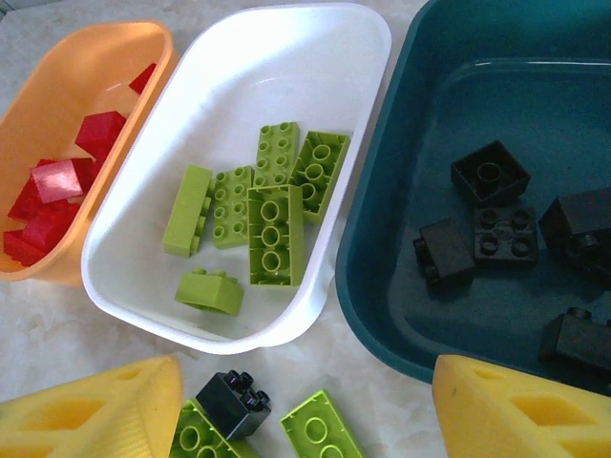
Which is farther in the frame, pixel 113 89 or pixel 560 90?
pixel 113 89

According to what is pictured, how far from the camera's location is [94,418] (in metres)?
0.062

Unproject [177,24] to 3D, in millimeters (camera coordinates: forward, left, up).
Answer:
(432, 149, 242)

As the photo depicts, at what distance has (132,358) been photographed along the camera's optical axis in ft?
0.903

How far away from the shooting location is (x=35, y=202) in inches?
13.56

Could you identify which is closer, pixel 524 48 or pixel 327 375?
pixel 327 375

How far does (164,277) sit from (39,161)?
195 mm

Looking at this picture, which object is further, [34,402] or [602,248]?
[602,248]

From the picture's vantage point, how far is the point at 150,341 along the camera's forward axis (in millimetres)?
276

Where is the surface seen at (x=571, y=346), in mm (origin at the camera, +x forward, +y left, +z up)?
(168, -120, -52)

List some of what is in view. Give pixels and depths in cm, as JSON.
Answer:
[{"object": "orange-yellow tray", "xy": [91, 52], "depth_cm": 37.3}]

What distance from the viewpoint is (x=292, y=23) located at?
0.926 feet

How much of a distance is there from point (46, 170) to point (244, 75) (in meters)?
0.189

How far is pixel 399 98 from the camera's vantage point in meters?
0.221

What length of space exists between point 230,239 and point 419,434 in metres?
0.172

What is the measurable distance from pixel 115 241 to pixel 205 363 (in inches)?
4.10

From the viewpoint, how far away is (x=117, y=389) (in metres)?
0.072

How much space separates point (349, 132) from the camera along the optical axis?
0.288 m
